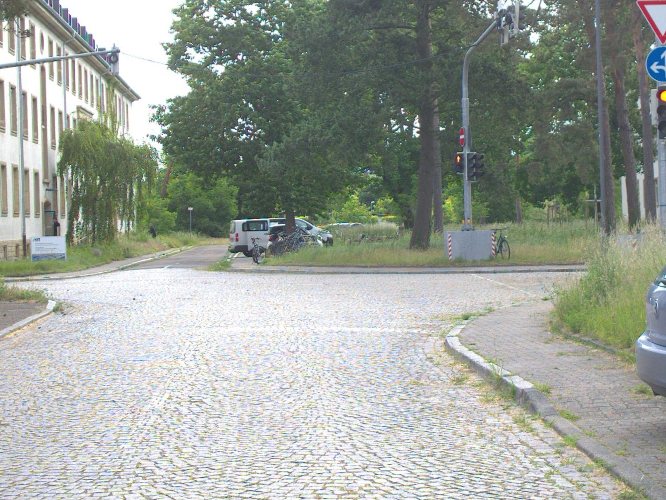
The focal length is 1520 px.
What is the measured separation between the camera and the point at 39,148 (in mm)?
68321

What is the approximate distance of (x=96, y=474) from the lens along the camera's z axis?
937 centimetres

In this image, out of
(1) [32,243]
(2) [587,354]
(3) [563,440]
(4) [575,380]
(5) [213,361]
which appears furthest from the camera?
(1) [32,243]

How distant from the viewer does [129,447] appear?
34.8ft

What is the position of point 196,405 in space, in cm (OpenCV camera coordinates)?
(-116, 131, 1284)

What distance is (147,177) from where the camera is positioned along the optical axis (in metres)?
79.0

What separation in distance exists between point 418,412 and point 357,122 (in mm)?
38725

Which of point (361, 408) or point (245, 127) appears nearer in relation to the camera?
point (361, 408)

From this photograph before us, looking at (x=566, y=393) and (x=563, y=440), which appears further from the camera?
(x=566, y=393)

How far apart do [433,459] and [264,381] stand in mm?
5163

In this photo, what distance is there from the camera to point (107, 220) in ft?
257

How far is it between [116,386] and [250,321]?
28.9 feet

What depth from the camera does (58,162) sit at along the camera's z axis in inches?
2896

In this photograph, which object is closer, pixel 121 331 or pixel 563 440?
pixel 563 440

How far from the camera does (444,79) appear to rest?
5021cm

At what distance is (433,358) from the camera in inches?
690

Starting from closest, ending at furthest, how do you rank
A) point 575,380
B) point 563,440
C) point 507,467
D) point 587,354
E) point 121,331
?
1. point 507,467
2. point 563,440
3. point 575,380
4. point 587,354
5. point 121,331

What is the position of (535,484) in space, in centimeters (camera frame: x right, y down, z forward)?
(121, 139, 907)

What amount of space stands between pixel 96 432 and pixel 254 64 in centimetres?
5487

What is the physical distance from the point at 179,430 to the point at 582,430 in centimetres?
299

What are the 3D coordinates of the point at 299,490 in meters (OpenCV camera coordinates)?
(-0.19, 1.38, 8.76)

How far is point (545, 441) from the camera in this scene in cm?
1095

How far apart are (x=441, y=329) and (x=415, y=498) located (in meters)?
13.5
